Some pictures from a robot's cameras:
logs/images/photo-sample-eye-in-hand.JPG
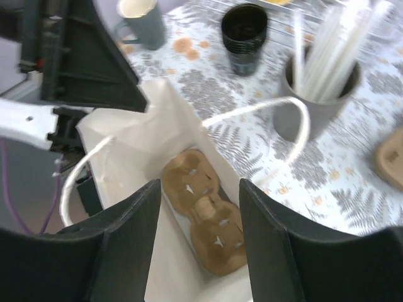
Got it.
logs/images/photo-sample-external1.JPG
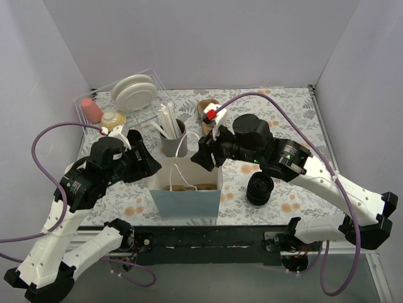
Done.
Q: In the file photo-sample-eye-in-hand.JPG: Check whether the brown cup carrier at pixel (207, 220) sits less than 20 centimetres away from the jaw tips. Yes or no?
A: no
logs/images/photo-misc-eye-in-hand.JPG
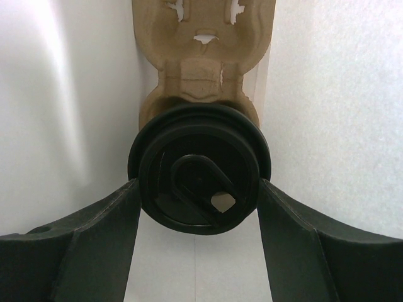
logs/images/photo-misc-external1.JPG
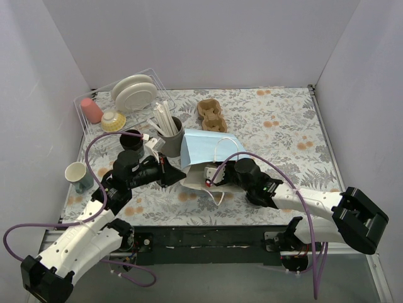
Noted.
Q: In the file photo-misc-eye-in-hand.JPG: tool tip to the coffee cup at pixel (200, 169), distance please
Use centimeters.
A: 1.4 centimetres
